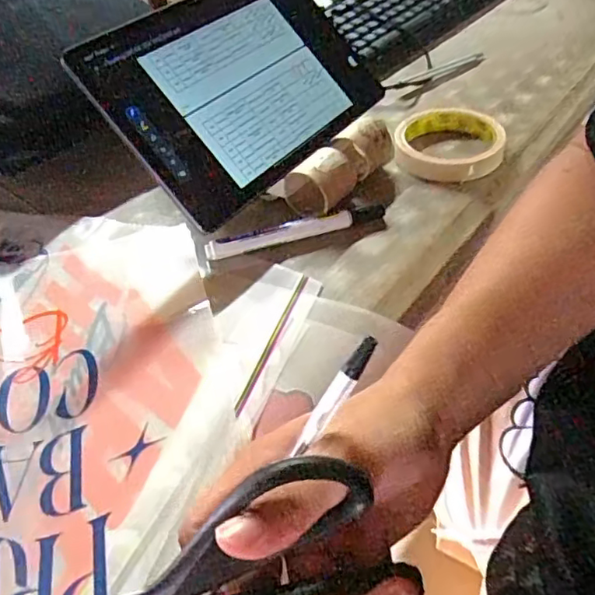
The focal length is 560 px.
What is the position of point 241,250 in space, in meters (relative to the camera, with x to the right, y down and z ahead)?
(-0.043, -0.036, 0.426)

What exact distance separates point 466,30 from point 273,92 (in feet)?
1.20

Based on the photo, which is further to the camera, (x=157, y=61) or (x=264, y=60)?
(x=264, y=60)

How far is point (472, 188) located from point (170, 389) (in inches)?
11.88

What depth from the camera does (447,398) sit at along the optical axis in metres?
0.26

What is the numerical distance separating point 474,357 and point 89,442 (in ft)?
0.71

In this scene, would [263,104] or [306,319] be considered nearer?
[306,319]

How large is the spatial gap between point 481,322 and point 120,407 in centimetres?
21.1

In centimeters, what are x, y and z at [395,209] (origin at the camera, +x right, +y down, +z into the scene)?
(7.9, -7.2, 46.2)

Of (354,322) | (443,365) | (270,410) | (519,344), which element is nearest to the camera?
(443,365)

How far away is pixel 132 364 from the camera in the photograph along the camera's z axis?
1.185 ft

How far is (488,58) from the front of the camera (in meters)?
0.64

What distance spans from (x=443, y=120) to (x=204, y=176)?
0.850 feet

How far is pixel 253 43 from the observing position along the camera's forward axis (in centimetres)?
46.1

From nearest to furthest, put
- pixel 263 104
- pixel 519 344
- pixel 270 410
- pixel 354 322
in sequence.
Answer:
pixel 519 344, pixel 270 410, pixel 354 322, pixel 263 104

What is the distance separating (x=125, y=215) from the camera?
466mm

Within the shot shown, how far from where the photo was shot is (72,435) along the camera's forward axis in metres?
0.33

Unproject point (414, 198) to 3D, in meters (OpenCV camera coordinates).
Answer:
(0.097, -0.083, 0.474)

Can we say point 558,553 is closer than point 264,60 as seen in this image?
Yes

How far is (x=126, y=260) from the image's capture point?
1.379 ft

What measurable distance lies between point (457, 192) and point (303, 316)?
7.49 inches

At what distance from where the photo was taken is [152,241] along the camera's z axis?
0.43m

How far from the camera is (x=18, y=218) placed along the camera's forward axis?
467mm
